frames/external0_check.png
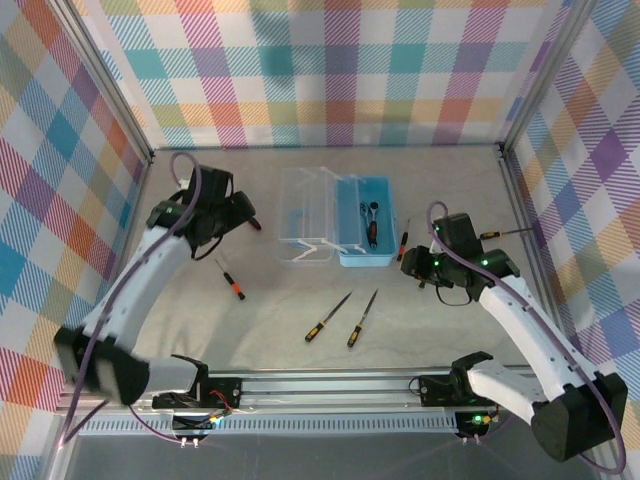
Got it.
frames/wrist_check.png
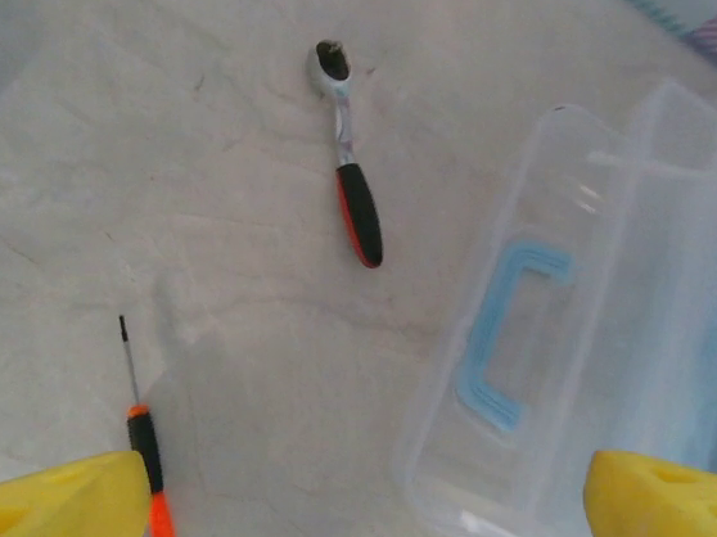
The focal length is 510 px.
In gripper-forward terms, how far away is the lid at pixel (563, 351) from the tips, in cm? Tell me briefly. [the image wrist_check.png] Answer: Looks like 23.9 cm.
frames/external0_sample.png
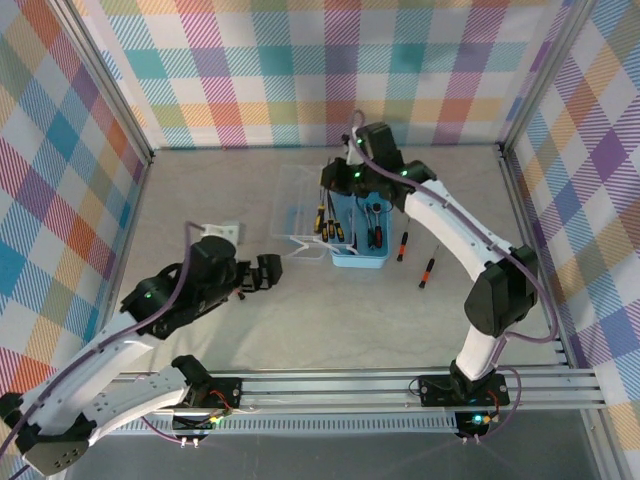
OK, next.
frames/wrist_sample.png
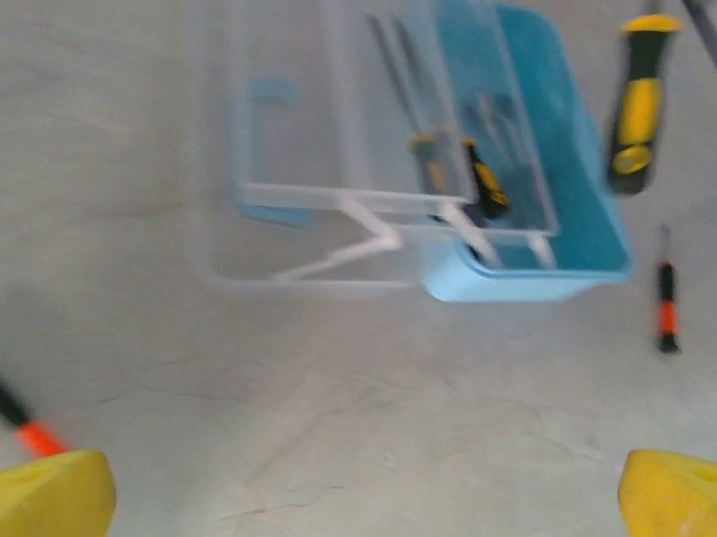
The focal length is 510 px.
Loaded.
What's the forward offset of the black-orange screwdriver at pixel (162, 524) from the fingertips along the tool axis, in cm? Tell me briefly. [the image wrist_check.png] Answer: Around 11.4 cm forward.
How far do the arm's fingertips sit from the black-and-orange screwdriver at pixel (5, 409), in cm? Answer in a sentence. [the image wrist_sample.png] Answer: Distance is 26.0 cm.
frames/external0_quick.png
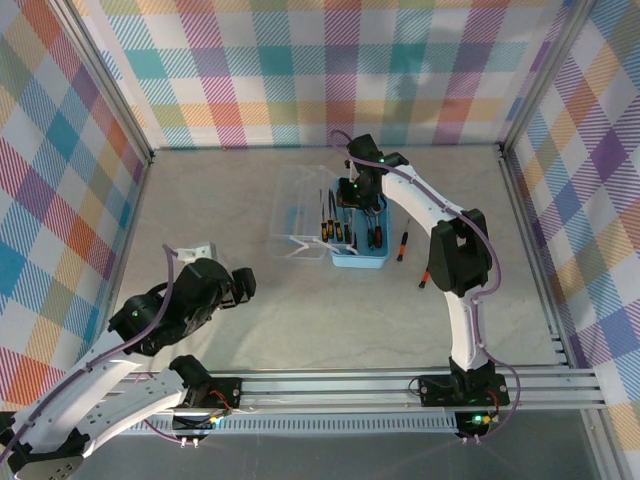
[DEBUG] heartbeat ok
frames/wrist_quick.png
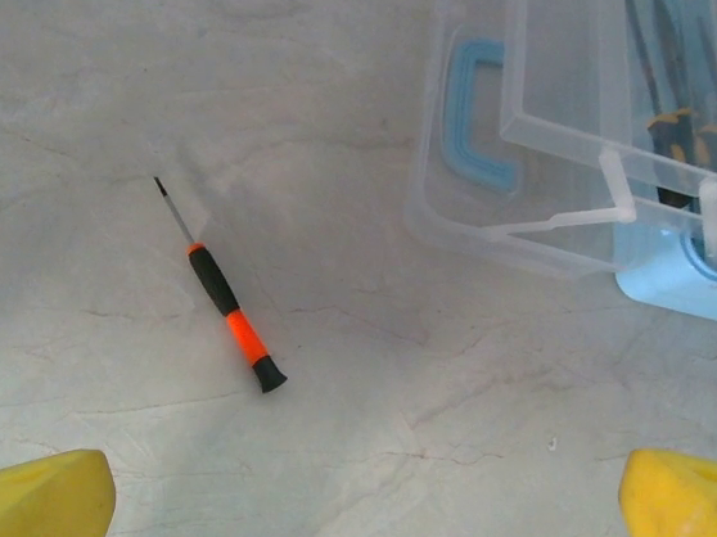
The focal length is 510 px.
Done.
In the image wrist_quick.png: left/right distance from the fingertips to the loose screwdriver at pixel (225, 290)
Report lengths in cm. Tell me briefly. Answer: Maybe 7.8 cm left.
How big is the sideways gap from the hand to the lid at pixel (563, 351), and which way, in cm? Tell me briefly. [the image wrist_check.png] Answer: For the lid at pixel (563, 351): 14.5 cm right.
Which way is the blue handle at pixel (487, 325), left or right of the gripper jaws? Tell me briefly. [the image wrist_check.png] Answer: Confirmed: right.
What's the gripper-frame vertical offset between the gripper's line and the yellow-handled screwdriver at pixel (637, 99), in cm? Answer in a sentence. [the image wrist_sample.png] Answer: I'd say 5.5 cm up.
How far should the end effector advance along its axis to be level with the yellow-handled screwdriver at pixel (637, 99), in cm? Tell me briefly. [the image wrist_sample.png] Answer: About 11.7 cm along the axis.
